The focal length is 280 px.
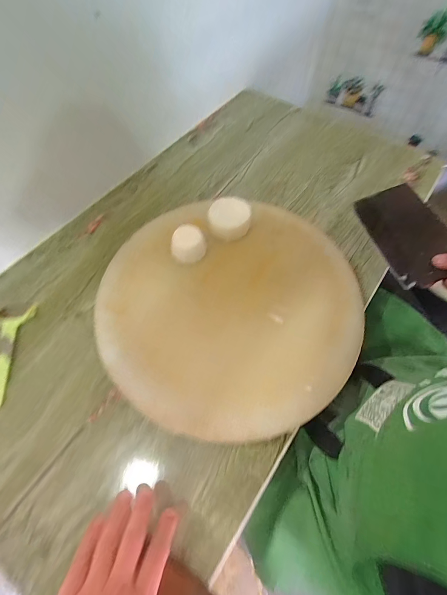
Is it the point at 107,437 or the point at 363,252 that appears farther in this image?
the point at 363,252

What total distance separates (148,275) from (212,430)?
24.6 cm

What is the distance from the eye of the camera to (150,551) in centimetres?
26.7

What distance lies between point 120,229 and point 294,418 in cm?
43.9

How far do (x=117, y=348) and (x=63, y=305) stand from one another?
0.152 metres

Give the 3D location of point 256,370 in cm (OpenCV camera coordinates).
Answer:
(4.6, 10.2, 38.8)

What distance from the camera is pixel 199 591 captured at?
0.298 m

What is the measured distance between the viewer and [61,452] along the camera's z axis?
1.211 feet

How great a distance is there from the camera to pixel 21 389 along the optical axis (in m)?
0.398

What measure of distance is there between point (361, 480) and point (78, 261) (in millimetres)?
528

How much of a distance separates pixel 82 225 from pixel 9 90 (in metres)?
0.233

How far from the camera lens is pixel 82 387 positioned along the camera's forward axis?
403 mm

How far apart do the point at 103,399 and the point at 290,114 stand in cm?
73.6

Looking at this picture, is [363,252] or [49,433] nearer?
[49,433]

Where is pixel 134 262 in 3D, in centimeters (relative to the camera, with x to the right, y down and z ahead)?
(-14.4, -5.7, 45.0)

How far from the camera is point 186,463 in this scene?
355mm

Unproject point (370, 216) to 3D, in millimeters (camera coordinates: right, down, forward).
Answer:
(230, -127, 437)

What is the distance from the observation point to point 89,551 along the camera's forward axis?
26.2 cm

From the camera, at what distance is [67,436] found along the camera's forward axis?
1.239 ft

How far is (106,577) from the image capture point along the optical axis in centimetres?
24.2

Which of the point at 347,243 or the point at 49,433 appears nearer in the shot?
the point at 49,433
